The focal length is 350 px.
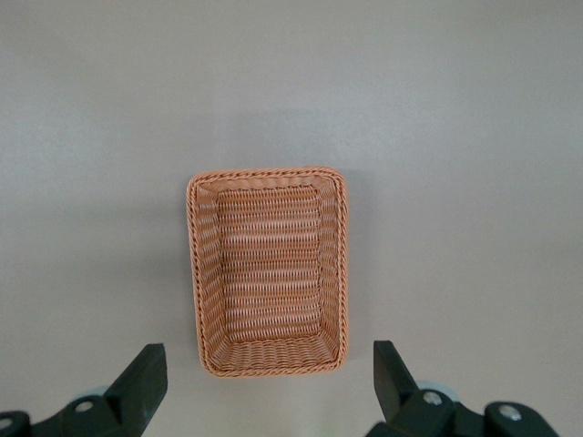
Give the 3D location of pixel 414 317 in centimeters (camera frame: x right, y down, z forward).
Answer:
(21.9, 17.6, 63.4)

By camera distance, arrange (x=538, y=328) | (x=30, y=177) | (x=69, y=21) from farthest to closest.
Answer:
(x=538, y=328) → (x=30, y=177) → (x=69, y=21)

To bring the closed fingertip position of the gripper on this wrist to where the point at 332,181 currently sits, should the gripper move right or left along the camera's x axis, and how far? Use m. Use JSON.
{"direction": "right", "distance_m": 0.071}

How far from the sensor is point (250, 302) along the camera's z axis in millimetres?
620

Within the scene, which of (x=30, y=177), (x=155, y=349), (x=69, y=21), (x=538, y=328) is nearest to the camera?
(x=155, y=349)

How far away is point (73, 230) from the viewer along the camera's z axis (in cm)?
60.2

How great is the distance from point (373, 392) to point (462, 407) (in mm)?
615

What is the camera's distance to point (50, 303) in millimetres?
618

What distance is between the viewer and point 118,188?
592mm

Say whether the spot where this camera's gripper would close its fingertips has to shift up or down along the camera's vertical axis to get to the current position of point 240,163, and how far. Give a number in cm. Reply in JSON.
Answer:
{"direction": "up", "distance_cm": 15.4}

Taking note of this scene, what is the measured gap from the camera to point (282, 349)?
0.618m

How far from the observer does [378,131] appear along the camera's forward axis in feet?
1.912

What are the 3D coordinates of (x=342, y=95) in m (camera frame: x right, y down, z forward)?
(0.080, -0.203, 0.572)

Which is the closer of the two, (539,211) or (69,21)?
(69,21)

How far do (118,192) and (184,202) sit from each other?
0.113 meters

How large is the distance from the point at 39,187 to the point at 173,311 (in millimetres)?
309

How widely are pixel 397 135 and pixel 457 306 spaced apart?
1.067 ft

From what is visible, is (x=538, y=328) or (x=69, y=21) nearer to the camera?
(x=69, y=21)

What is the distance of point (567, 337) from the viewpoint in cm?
64.6

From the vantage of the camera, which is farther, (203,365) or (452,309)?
(452,309)

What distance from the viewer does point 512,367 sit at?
65.2 cm

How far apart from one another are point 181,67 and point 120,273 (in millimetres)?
362

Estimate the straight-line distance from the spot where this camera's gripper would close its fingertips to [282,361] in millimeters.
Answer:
469

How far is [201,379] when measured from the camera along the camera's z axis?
25.20 inches

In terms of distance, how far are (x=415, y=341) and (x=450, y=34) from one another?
0.528m

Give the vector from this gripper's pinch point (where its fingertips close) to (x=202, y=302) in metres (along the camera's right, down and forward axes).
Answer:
(-0.135, 0.073, 0.401)

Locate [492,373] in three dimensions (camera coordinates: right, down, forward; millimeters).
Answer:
(372, 288, 653)
